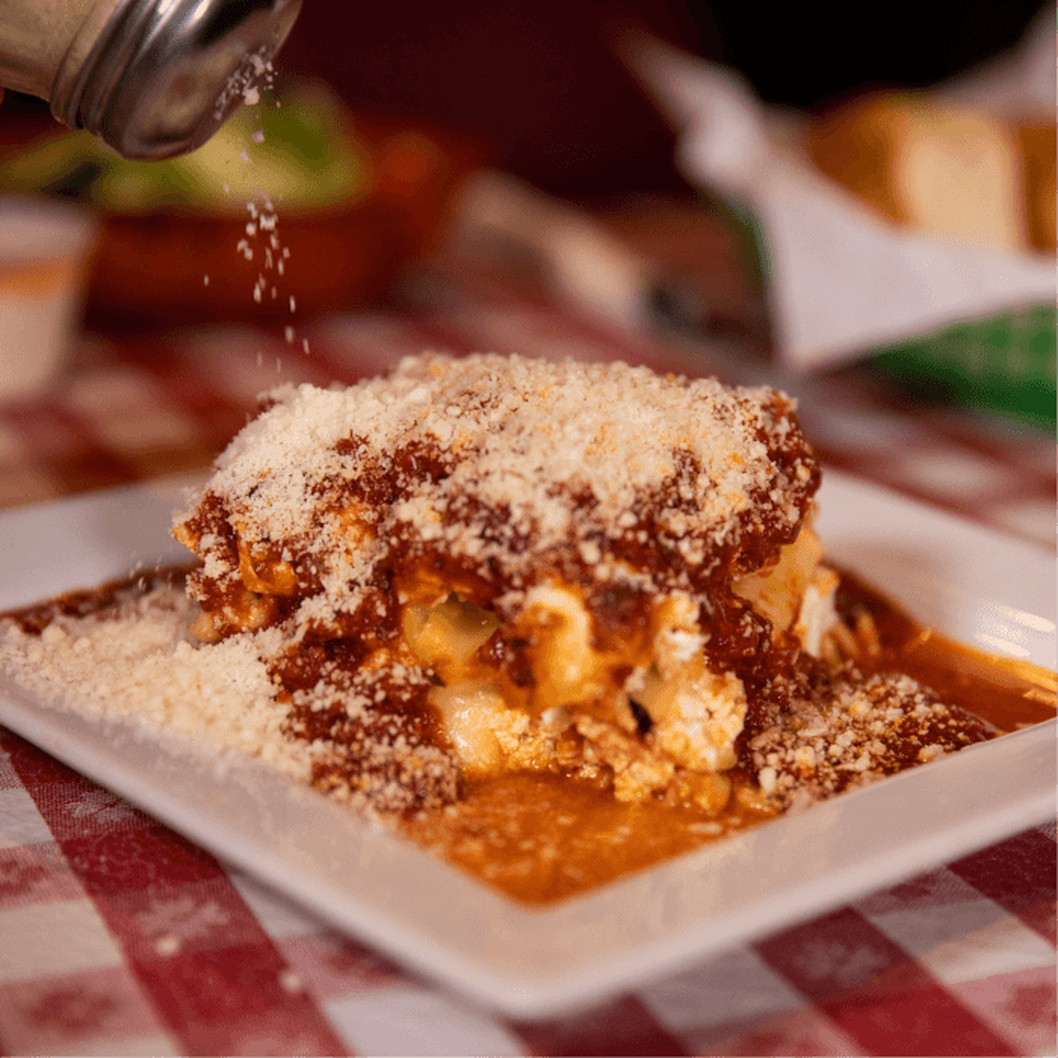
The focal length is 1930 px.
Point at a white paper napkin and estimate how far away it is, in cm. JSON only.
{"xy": [829, 224], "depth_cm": 60.3}
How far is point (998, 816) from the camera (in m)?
0.36
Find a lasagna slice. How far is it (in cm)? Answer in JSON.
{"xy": [519, 576], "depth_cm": 38.4}
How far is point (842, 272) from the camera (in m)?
0.60
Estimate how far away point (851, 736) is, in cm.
40.5
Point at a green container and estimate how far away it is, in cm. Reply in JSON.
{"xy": [959, 352], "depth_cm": 59.5}
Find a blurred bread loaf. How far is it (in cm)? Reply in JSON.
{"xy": [943, 170], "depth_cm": 61.4}
